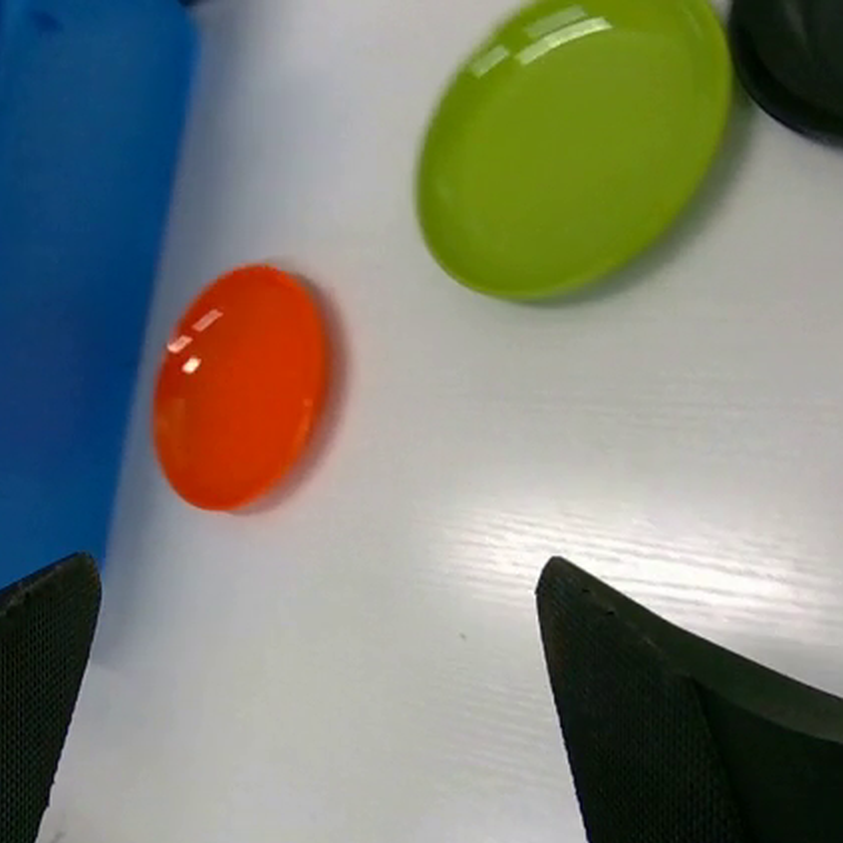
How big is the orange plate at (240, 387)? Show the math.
Actual span ≈ 14.8 cm
Opposite edges: (233, 511), (261, 265)
Span in pixels = √((261 - 233)² + (511 - 265)²) = 248 px
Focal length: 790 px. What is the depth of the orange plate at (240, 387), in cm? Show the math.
Depth = focal length · actual span / span in pixels = 790 · 14.8 / 248 = 47.1 cm
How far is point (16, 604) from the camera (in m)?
0.11
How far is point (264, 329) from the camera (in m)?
0.47
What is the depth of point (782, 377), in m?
0.29
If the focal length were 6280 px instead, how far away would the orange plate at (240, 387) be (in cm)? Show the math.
Depth = focal length · actual span / span in pixels = 6280 · 14.8 / 248 = 374.8 cm
